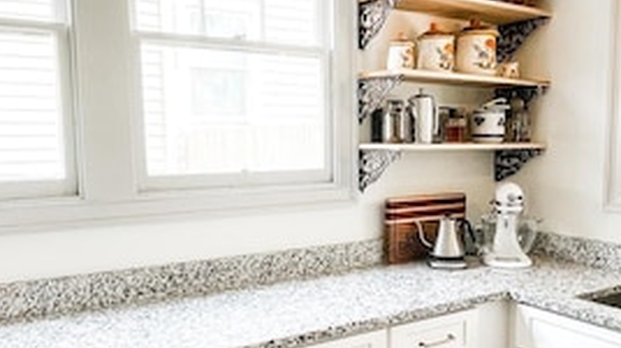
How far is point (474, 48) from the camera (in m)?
2.369
